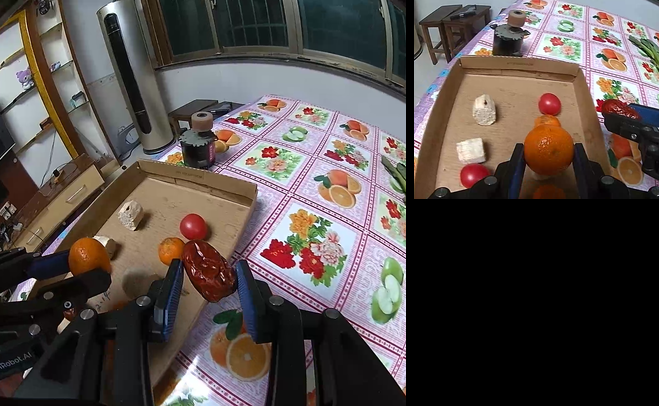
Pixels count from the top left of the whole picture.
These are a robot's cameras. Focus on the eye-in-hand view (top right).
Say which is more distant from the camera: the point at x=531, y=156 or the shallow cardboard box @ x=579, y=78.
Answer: The shallow cardboard box @ x=579, y=78, by depth.
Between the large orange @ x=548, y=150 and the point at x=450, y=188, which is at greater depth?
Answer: I'd go with the point at x=450, y=188.
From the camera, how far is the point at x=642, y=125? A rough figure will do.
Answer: I'd say 12 centimeters.
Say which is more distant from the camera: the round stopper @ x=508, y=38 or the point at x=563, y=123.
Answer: The round stopper @ x=508, y=38 sits farther back.
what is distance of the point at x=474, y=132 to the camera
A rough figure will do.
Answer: Estimated at 21 centimeters.
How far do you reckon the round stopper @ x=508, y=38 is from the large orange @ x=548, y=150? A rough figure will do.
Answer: I get 23 centimeters.
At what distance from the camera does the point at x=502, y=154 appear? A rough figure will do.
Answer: Roughly 20 centimeters from the viewpoint.
